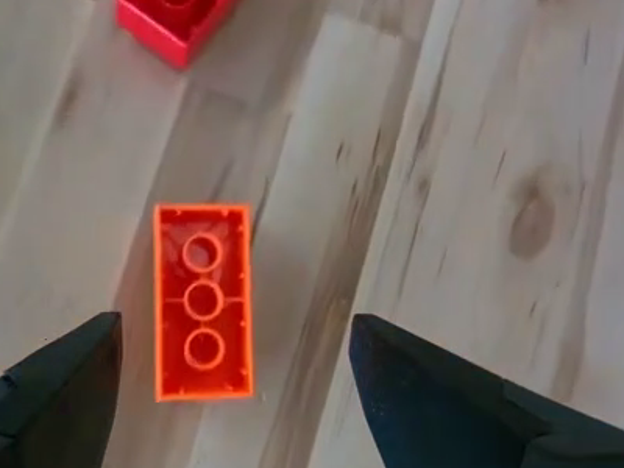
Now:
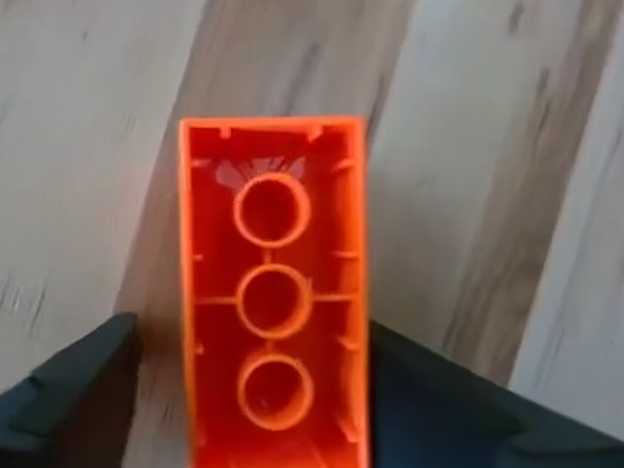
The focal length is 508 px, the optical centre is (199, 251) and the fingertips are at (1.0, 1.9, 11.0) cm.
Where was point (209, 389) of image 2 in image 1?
[169, 346]
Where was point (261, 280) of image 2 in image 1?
[196, 289]
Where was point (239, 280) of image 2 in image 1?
[185, 289]
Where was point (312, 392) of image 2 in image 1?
[224, 349]
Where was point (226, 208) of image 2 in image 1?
[179, 251]
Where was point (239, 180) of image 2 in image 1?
[185, 236]
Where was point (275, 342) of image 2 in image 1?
[204, 322]
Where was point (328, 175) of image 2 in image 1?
[233, 234]
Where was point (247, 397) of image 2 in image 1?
[189, 351]
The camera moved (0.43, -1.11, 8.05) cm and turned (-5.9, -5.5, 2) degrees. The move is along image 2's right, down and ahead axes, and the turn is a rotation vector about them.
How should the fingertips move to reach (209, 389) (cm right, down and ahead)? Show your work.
Match in image 1: (169, 346)
Lens distortion: small
Corrected for the turn = (169, 346) rotated by (5.9, 5.5, -2) degrees = (220, 293)
Shift in y = 293 - 389 = -96 px
Pixels from centre = 293 - 251 = 42 px
Depth = (focal length * move down - pixels from centre * move ahead) / shift = (508 * (-1.11) - 42 * 8.05) / (-96) = (-563.88 - 338.1) / (-96) = -901.98 / (-96) = 9.4 cm
Right of the camera = (x - centre x) * depth / focal length = (209 - 199) * 9.4 / 508 = 0.2 cm
Down from the camera = (y - centre y) * depth / focal length = (389 - 251) * 9.4 / 508 = 2.6 cm
Offset = (right, down, depth) - fingertips = (0.2, 2.6, 9.4) - (1.0, 1.9, 11.0) = (-0.8, 0.7, -1.6) cm
Would closing now pinch that exact spot? yes
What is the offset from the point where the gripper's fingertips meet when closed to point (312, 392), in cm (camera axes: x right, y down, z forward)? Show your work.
Match in image 1: (224, 349)
Lens distortion: small
Corrected for the turn = (224, 349) rotated by (5.9, 5.5, -2) degrees = (275, 294)
Shift in y = 294 - 392 = -98 px
Pixels from centre = 294 - 251 = 43 px
Depth = (focal length * move down - pixels from centre * move ahead) / shift = (508 * (-1.11) - 43 * 8.05) / (-98) = (-563.88 - 346.15) / (-98) = -910.03 / (-98) = 9.3 cm
Right of the camera = (x - centre x) * depth / focal length = (312 - 199) * 9.3 / 508 = 2.1 cm
Down from the camera = (y - centre y) * depth / focal length = (392 - 251) * 9.3 / 508 = 2.6 cm
Offset = (right, down, depth) - fingertips = (2.1, 2.6, 9.3) - (1.0, 1.9, 11.0) = (1.1, 0.7, -1.7) cm
Would closing now pinch that exact spot? yes
